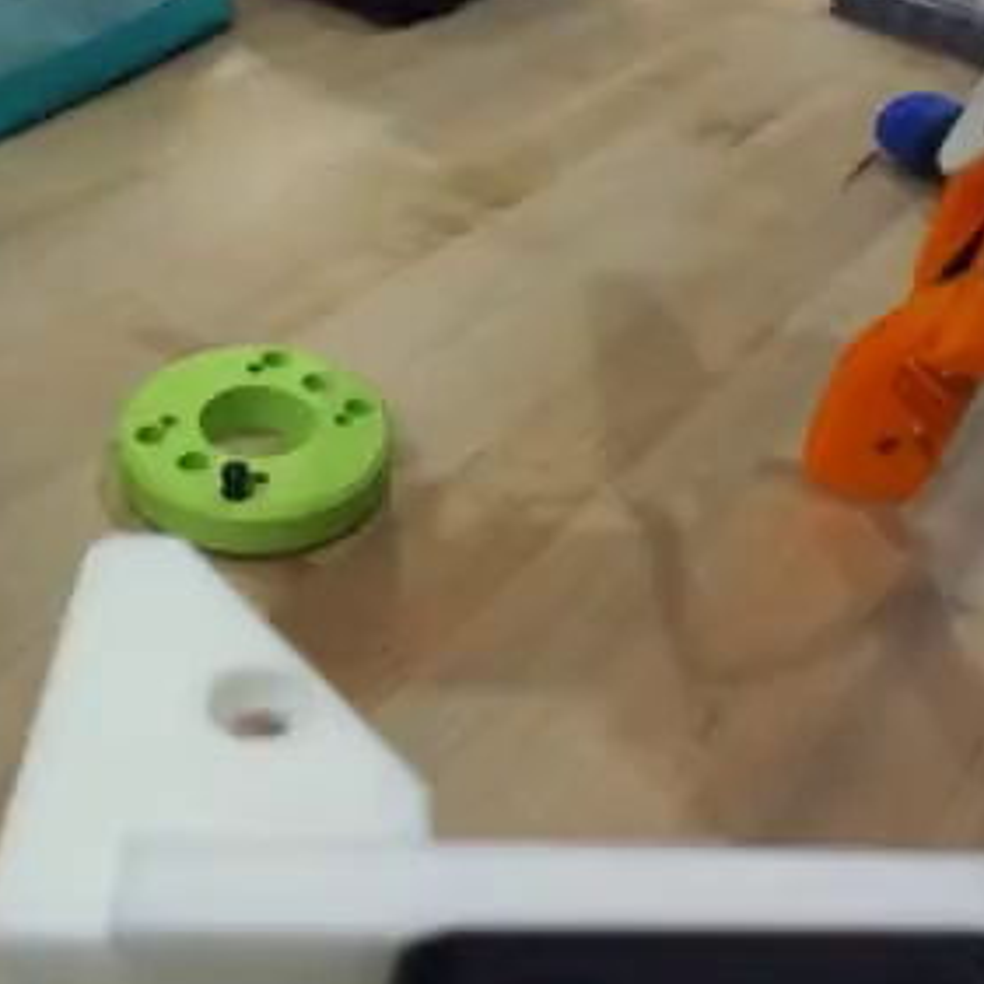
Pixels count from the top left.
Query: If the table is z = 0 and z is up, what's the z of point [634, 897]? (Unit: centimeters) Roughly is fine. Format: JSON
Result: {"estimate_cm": 22}
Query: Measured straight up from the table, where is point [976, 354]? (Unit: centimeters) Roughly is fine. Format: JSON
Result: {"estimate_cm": 8}
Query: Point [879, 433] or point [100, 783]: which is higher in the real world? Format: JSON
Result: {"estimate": "point [100, 783]"}
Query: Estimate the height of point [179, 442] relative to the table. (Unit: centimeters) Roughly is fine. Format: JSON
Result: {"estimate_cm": 2}
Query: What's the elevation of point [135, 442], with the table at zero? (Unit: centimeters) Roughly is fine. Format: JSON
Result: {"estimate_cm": 2}
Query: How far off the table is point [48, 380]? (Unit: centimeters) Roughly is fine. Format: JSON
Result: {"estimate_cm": 0}
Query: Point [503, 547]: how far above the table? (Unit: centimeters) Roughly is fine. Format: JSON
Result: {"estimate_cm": 0}
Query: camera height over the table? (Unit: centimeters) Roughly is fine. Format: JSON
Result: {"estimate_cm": 29}
